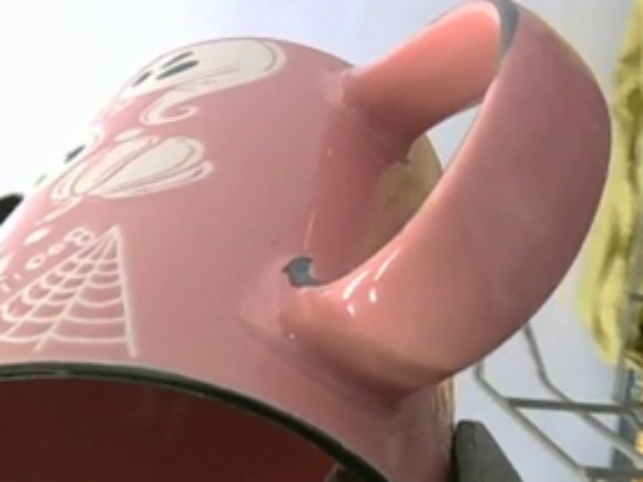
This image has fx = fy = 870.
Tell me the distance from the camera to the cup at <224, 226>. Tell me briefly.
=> Around 114 mm.
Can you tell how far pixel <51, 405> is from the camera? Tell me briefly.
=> Estimated at 151 mm.
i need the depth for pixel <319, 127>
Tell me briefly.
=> About 136 mm.
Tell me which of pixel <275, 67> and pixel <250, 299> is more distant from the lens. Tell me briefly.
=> It would be pixel <275, 67>.
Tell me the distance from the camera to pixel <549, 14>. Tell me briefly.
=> Pixel <549, 14> sits about 799 mm away.
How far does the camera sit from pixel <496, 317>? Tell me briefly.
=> Maybe 97 mm.
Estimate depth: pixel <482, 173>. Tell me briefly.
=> About 96 mm from the camera.
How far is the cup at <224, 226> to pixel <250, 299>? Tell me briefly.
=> Roughly 13 mm.
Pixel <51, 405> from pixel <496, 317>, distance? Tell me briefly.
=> It's about 87 mm.
